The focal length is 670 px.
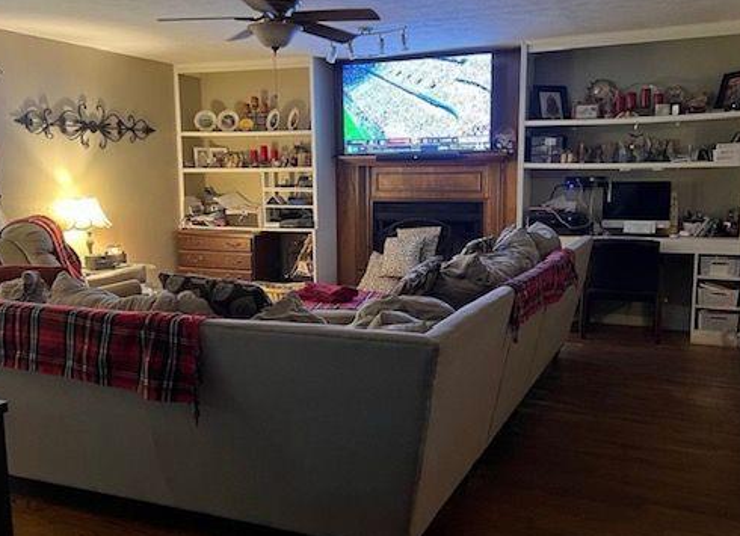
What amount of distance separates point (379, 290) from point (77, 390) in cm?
343

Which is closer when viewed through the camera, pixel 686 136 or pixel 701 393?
pixel 701 393

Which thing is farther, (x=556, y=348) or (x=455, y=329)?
(x=556, y=348)

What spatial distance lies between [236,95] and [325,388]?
18.4 ft

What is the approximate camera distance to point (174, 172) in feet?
22.1

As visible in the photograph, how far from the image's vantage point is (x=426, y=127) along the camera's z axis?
6.02 metres

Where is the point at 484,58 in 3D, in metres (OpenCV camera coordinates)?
(0.99, -1.82, 5.75)

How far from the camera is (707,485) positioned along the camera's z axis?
2.69 meters

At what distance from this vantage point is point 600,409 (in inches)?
140

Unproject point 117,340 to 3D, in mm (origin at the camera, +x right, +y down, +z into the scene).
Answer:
(-807, 231, 2155)

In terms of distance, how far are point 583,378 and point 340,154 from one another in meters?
3.42

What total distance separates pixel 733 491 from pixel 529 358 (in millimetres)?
1006

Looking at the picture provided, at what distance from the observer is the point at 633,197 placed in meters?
5.38

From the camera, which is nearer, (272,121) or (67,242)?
(67,242)

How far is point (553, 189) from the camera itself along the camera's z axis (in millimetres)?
5858

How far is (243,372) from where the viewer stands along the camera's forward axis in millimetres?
2019

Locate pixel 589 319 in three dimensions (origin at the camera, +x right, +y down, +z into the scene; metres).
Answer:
(1.87, 0.44, 5.62)

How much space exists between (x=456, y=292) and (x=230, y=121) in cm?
469

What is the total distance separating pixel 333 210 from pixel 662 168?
10.0 ft

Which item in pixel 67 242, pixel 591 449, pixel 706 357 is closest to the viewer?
pixel 591 449

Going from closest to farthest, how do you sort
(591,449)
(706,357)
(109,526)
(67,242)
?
(109,526), (591,449), (706,357), (67,242)

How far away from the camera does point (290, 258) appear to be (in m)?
6.87

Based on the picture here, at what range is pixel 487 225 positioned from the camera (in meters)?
6.04
